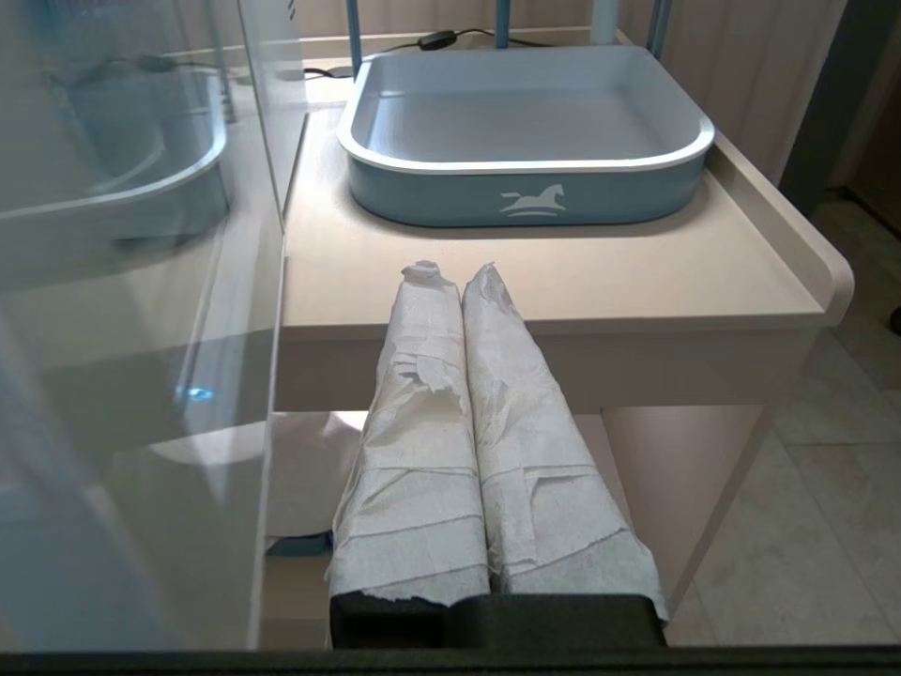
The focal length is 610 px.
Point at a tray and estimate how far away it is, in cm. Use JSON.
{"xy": [505, 137], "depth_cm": 69.8}
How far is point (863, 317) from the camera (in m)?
1.676
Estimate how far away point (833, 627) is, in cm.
113.7
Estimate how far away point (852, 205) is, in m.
2.051
